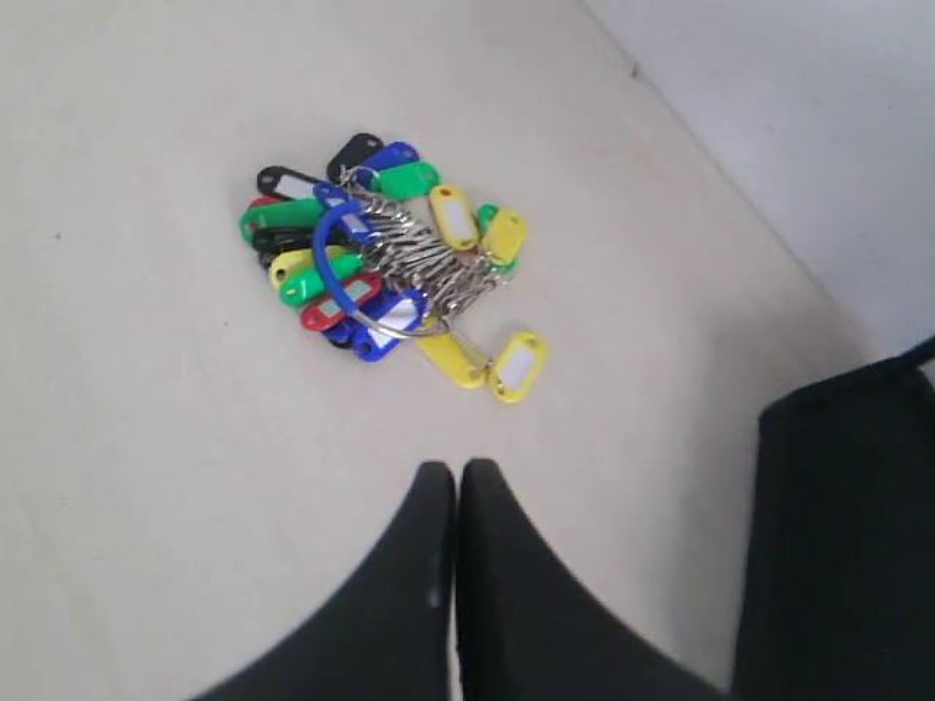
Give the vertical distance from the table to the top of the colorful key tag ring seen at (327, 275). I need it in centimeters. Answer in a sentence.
It reaches 3.3 centimetres.
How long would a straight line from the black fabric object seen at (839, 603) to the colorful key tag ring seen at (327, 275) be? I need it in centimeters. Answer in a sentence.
I'd say 30.1 centimetres.
